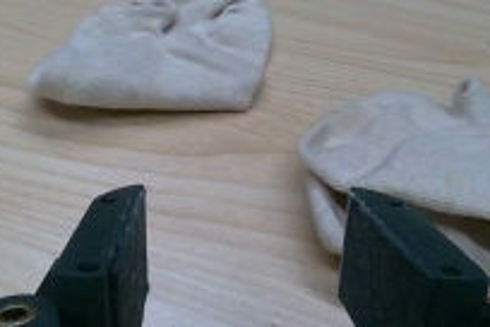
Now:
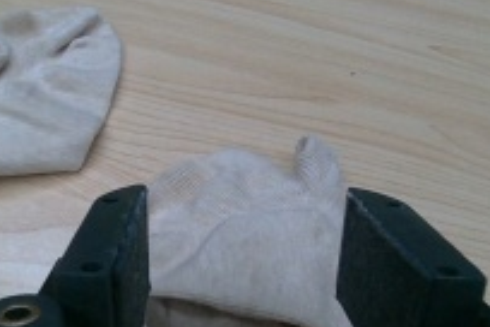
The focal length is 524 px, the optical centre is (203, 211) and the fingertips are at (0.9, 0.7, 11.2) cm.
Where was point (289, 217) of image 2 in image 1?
[463, 141]
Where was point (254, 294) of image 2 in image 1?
[451, 191]
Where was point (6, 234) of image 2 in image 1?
[186, 157]
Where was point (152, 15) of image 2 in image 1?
out of view
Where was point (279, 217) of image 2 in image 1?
[455, 140]
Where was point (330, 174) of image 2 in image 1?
out of view
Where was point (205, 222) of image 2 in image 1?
[382, 144]
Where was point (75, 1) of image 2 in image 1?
out of view
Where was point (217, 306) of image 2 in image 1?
[416, 200]
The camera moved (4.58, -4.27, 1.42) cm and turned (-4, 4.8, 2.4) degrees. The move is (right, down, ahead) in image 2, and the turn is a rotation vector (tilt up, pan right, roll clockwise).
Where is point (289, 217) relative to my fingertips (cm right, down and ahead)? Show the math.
In image 1: (463, 141)
Lens distortion: small
Corrected for the turn = (463, 141) rotated by (4, -4.8, -2.4) degrees = (409, 97)
Parallax in x = 409 - 289 = 120 px
Pixels from centre = 409 - 203 = 206 px
Depth = (focal length × move right - pixels from centre × move ahead) / parallax = (524 × 4.58 - 206 × 1.42) / 120 = (2399.92 - 292.52) / 120 = 2107.4 / 120 = 17.6 cm
Right of the camera = (x - centre x) × depth / focal length = (289 - 203) × 17.6 / 524 = 2.9 cm
Down from the camera = (y - centre y) × depth / focal length = (217 - 211) × 17.6 / 524 = 0.2 cm
From the fingertips = (right, down, depth) - fingertips = (2.9, 0.2, 17.6) - (0.9, 0.7, 11.2) = (2.0, -0.5, 6.4) cm
Between the fingers? no
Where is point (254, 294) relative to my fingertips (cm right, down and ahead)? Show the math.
In image 1: (451, 191)
Lens distortion: small
Corrected for the turn = (451, 191) rotated by (4, -4.8, -2.4) degrees = (399, 146)
Parallax in y = 146 - 294 = -148 px
Pixels from centre = 146 - 211 = -65 px
Depth = (focal length × move down - pixels from centre × move ahead) / parallax = (524 × (-4.27) - (-65) × 1.42) / (-148) = (-2237.48 - (-92.3)) / (-148) = -2145.18 / (-148) = 14.5 cm
Right of the camera = (x - centre x) × depth / focal length = (254 - 203) × 14.5 / 524 = 1.4 cm
Down from the camera = (y - centre y) × depth / focal length = (294 - 211) × 14.5 / 524 = 2.3 cm
From the fingertips = (right, down, depth) - fingertips = (1.4, 2.3, 14.5) - (0.9, 0.7, 11.2) = (0.5, 1.6, 3.3) cm
Between the fingers? no
